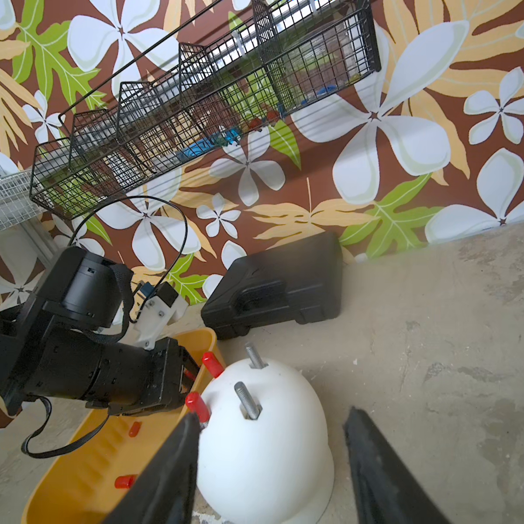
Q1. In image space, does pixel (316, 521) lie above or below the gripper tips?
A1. below

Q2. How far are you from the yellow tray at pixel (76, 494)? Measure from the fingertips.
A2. 37.5 centimetres

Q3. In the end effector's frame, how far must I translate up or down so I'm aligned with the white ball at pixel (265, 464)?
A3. down 12.0 centimetres

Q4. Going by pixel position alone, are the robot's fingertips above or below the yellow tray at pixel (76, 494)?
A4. above

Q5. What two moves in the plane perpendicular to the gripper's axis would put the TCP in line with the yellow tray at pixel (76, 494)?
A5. left 22.1 centimetres; down 27.8 centimetres

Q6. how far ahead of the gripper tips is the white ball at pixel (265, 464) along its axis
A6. 6.1 centimetres

